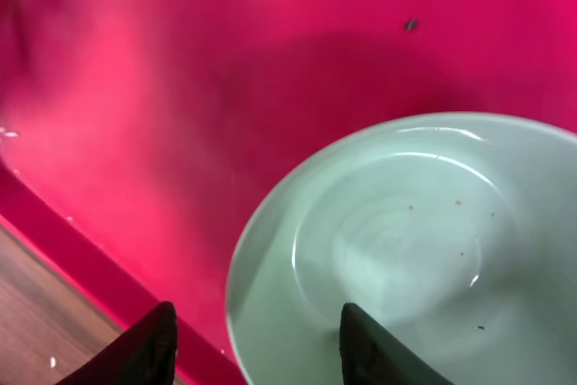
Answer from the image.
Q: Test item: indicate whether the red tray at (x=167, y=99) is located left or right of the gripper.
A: left
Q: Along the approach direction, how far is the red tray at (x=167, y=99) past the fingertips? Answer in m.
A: 0.074
